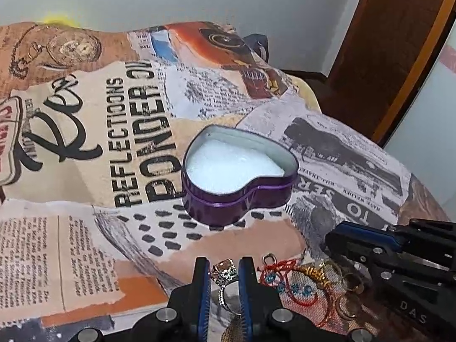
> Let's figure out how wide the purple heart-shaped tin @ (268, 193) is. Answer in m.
0.095
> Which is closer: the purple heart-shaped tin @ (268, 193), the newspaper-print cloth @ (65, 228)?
newspaper-print cloth
